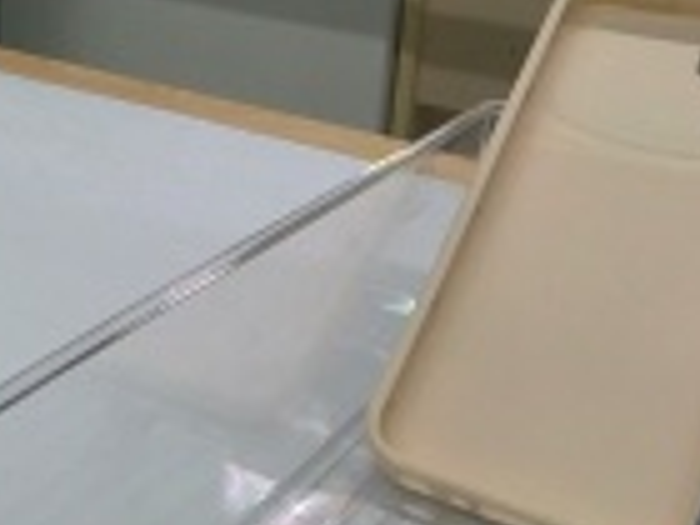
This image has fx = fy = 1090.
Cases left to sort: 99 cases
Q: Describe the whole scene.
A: A beige phone case is on the right, overlapping a clear plastic item with a raised, shiny edge. They are above a pale tabletop with a light wood-coloured border. The background is blurry, with grey and brown areas.
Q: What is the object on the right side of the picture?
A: A beige phone case
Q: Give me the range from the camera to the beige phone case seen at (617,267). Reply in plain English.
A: Relative to the camera, the beige phone case seen at (617,267) sits at a depth of 28.8 cm.
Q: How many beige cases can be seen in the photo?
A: One
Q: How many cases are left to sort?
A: 99 cases
